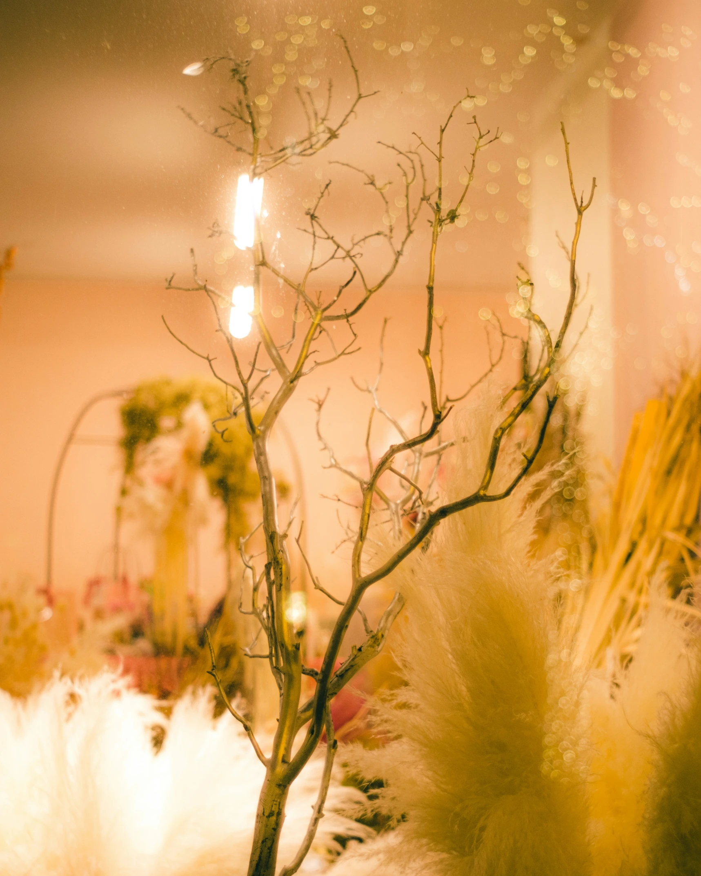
Which is farther from the spot the photo was taken from, the point at (13,115) or the point at (586,164)? -> The point at (586,164), by depth.
Give me the depth of the blurred foliage located at (219,449). -> 3.51 m, roughly.
Work out how far the curved metal rod located at (58,476) is from the camera's viewpoint. -> The curved metal rod located at (58,476) sits about 3.45 m away.
depth of the point at (138,221) -> Close to 3.46 m.
I'd like the distance from the camera to the point at (397,65). -> Roughly 3.65 m.
